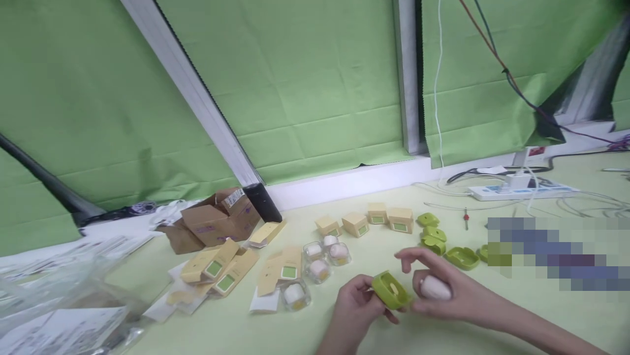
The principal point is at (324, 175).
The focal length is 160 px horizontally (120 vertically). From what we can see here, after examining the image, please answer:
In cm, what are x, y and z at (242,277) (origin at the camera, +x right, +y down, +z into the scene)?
(-20.2, 33.4, 38.9)

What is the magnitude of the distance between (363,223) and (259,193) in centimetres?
35.2

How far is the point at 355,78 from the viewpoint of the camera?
0.568 m

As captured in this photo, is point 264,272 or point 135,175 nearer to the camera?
point 264,272

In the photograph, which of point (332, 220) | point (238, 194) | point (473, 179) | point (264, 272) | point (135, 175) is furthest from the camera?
point (135, 175)

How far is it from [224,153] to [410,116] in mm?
770

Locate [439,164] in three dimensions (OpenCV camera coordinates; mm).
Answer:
(487, -63, 664)

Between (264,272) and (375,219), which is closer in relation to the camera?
(264,272)

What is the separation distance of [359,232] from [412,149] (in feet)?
1.743

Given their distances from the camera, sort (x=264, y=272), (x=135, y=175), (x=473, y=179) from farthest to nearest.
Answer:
(x=135, y=175), (x=473, y=179), (x=264, y=272)

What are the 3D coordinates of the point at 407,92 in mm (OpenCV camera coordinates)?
(316, -416, 592)

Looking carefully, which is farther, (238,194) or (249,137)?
(249,137)

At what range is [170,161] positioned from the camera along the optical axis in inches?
26.93

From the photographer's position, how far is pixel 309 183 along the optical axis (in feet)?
2.191

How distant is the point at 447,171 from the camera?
2.222ft

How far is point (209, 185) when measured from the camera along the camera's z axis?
0.773 metres

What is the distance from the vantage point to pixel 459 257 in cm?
32.7

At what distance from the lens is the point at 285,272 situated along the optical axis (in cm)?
35.0

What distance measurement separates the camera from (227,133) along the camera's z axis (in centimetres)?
59.7

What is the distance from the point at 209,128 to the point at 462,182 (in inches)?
40.13

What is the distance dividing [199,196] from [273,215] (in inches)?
20.84

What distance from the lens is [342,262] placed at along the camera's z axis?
0.370 meters

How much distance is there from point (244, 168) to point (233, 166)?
0.152 feet
